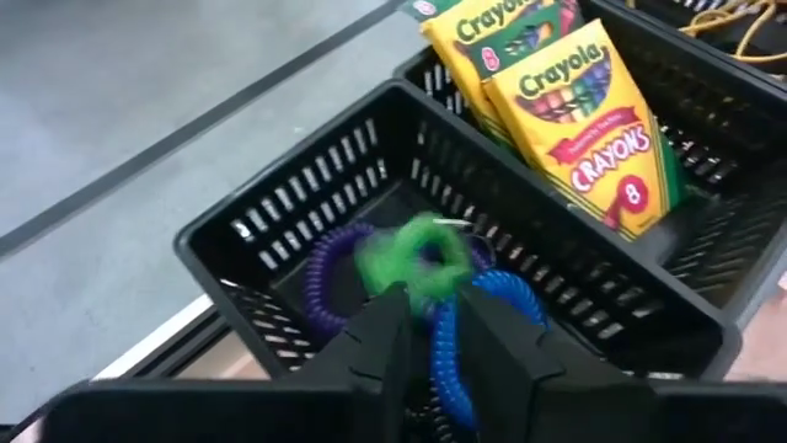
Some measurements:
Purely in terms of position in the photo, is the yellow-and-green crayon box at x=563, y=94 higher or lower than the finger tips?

Higher.

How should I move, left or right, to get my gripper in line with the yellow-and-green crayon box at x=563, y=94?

Right.

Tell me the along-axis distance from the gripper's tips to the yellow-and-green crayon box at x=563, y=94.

8.7 cm.

